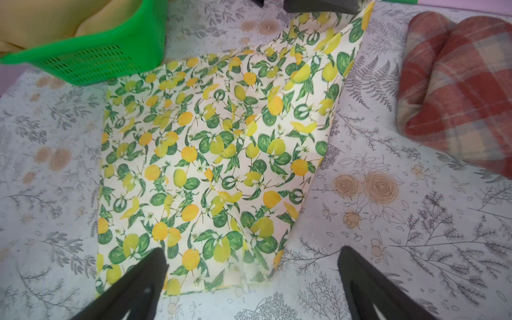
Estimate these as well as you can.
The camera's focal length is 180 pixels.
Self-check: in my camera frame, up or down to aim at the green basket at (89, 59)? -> up
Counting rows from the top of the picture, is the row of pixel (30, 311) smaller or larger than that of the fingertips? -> larger
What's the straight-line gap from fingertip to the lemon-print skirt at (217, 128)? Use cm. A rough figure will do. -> 21
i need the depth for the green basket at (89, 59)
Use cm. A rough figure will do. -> 29
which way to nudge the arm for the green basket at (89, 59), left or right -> left
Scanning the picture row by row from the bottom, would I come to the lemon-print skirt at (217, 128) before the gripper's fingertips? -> no
